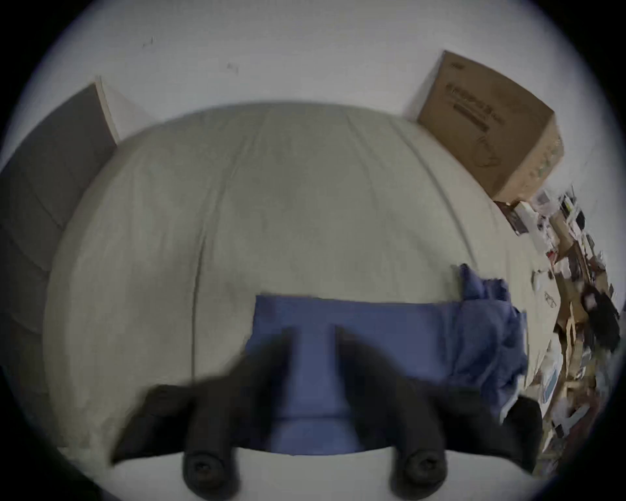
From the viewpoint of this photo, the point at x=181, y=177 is 268mm away.
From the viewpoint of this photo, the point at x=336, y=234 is 246mm away.
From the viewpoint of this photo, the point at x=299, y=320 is 185mm away.
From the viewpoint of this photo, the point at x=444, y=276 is 238mm away.
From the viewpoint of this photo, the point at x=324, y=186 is 290mm away.
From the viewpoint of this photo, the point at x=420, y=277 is 232mm away.
